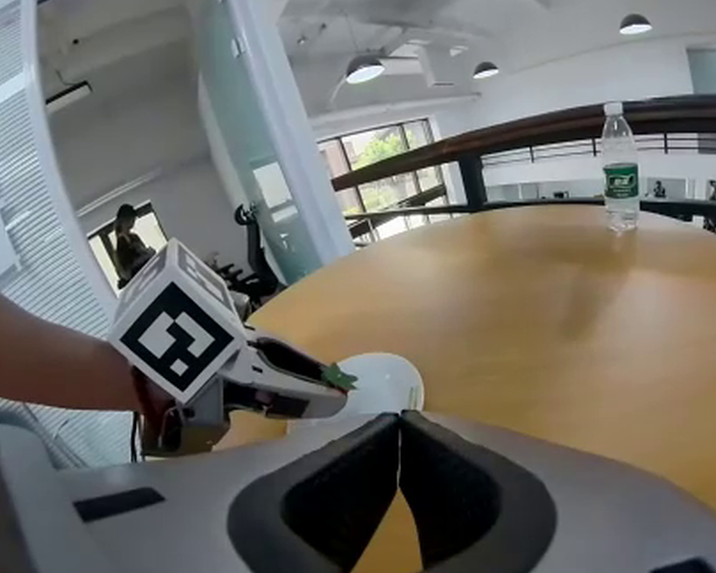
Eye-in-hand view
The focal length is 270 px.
| measured depth of the plate near (390, 382) | 29cm. |
| further back: the spot at pixel (583, 423) or the spot at pixel (479, 109) | The spot at pixel (479, 109). |
| nearer of the spot at pixel (472, 132) and the spot at pixel (319, 306) | The spot at pixel (319, 306). |
